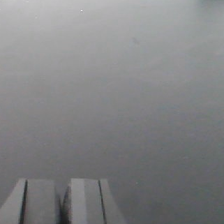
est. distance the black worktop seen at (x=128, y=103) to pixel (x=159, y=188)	13.3 centimetres
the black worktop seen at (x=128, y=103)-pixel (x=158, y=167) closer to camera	Pixel (x=158, y=167)
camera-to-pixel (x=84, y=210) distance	9.6 centimetres
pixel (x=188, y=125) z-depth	37.0 centimetres
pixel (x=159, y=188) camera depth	29.4 centimetres
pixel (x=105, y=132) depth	35.8 centimetres
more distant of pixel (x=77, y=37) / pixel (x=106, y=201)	Pixel (x=77, y=37)
